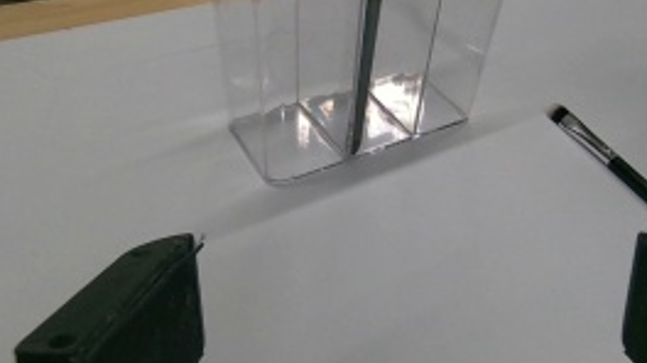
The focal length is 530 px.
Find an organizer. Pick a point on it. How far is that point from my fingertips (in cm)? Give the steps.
Where the fingertips would meet: at (403, 265), depth ≈ 11.4 cm
Organizer: at (356, 30), depth ≈ 21.9 cm
Forward = object depth - fingertip depth = 21.9 - 11.4 = 10.5 cm
Right of the fingertips ≈ -1.0 cm
Down from the fingertips ≈ -9.0 cm
Distance = √(forward² + right² + down²) = √(10.5² + (-1.0)² + (-9.0)²) = 13.9 cm
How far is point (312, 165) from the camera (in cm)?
26.3
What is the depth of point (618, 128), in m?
0.32
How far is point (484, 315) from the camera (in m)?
0.22
